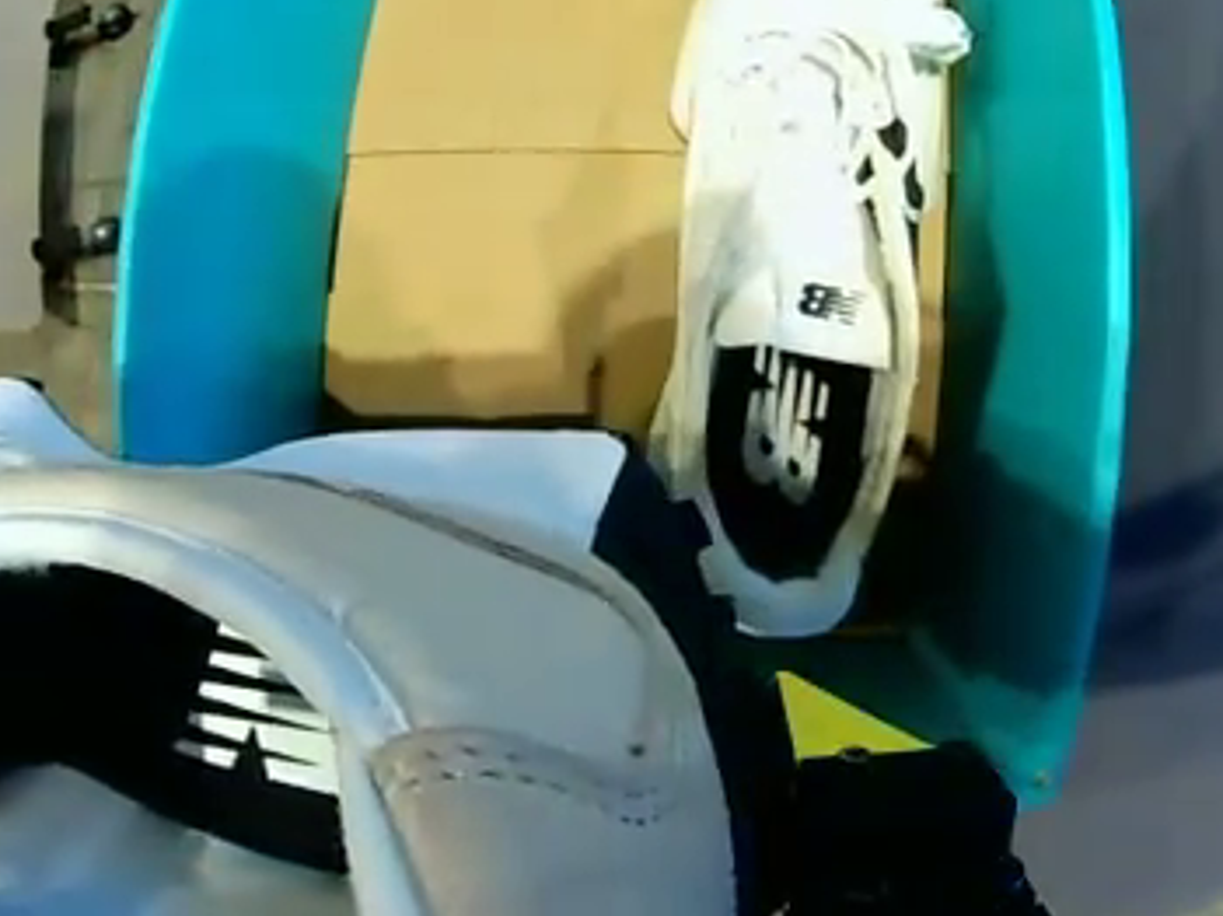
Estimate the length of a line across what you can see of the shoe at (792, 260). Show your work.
Actual size: about 7.1 cm
Edge pixels: (681, 243), (913, 279)
Apparent size = sqrt((913 - 681)^2 + (279 - 243)^2) = 235 px
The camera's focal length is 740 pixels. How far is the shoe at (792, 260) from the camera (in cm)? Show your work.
Distance from the camera = focal length * actual size / apparent size = 740 * 7.1 / 235 = 22.4 cm
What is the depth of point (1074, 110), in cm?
19.2
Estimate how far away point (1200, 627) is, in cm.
33.1
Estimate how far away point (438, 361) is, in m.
0.31
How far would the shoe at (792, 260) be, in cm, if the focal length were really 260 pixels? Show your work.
Distance from the camera = focal length * actual size / apparent size = 260 * 7.1 / 235 = 7.9 cm
